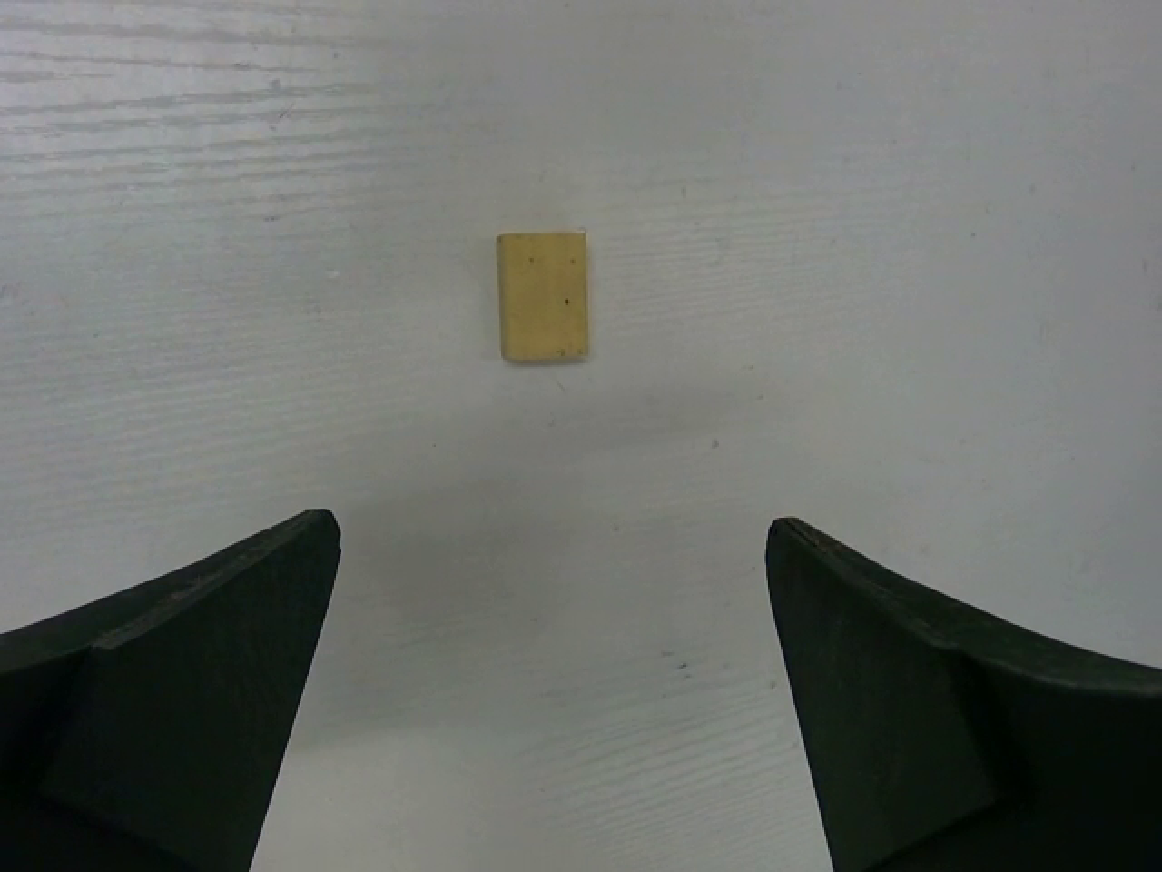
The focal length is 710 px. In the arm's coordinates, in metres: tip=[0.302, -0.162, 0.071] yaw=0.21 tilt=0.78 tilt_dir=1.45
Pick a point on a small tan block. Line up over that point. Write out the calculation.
Small tan block: at (541, 264)
Where the gripper would land: (494, 478)
Gap right in the picture ≈ 0.009 m
Gap up in the picture ≈ 0.057 m
Picture right, in the arm's axes = (cos(yaw), sin(yaw)) = (cos(0.21), sin(0.21)) = (0.978, 0.208)
Picture up, in the arm's axes = (-sin(yaw), cos(yaw)) = (-0.208, 0.978)
Move = gap right × picture right + gap up × picture up = 0.009 × (0.978, 0.208) + 0.057 × (-0.208, 0.978) = (-0.003, 0.058) m
Target = tip + move = (0.302, -0.162) + (-0.003, 0.058) = (0.299, -0.104) m
Distance to move = √((-0.003)² + 0.058²) = 0.058 m
Lined up before the move (within 0.02 m)? 0.058 ≥ 0.02, so no
